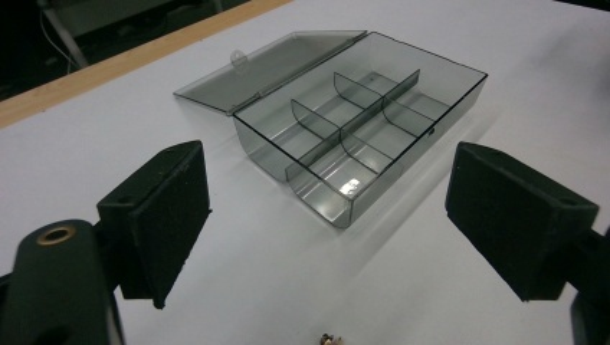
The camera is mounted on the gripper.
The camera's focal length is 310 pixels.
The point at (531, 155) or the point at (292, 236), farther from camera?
The point at (531, 155)

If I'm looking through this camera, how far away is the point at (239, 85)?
35.0 centimeters

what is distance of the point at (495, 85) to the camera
32.9 centimeters

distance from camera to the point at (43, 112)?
34.5 centimeters

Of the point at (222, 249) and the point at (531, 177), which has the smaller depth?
The point at (531, 177)

